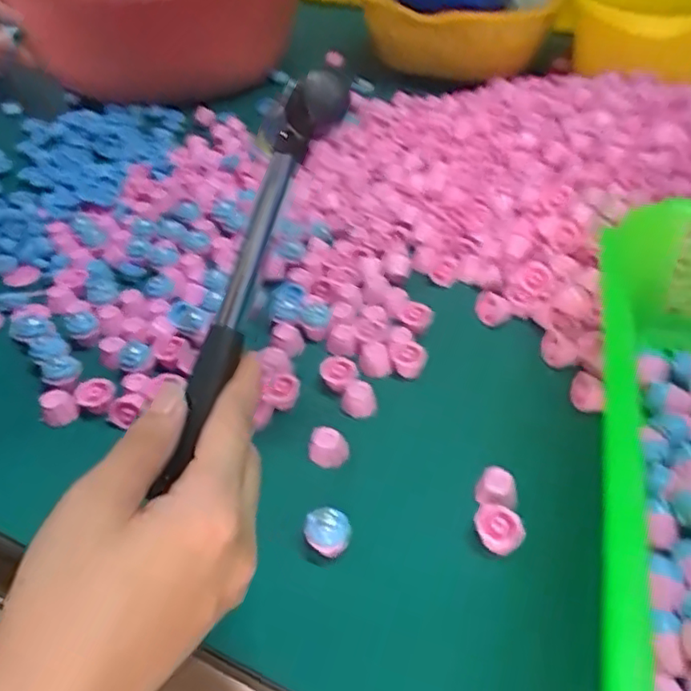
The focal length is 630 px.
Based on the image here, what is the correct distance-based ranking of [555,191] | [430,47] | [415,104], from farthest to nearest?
[430,47], [415,104], [555,191]

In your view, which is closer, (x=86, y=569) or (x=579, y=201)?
(x=86, y=569)

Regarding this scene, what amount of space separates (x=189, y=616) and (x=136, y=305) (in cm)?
26.9

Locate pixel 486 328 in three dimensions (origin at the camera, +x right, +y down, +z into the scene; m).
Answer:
(0.094, -0.011, 0.416)

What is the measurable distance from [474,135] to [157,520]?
44.2 centimetres

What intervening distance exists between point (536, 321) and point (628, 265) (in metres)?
0.07

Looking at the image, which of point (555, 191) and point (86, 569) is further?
point (555, 191)

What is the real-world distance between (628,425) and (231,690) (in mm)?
271

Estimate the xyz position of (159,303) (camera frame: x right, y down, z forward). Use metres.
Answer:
(-0.126, -0.029, 0.426)

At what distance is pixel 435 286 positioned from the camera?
17.74 inches

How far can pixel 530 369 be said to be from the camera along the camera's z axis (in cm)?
38.5

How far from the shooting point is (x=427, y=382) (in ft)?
1.25

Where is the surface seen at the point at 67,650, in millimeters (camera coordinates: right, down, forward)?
(-81, 89, 184)

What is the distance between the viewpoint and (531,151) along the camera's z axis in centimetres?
49.7

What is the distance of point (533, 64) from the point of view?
28.98 inches

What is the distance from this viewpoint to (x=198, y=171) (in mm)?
561

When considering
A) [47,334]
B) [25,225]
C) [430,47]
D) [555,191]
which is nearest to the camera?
[47,334]

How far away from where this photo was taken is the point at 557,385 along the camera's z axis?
0.38 m

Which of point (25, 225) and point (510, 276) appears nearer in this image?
point (510, 276)

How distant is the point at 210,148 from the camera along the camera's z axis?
584 mm

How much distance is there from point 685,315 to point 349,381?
0.736 ft

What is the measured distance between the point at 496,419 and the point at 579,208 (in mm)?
170

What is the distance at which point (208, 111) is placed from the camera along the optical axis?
2.073 feet
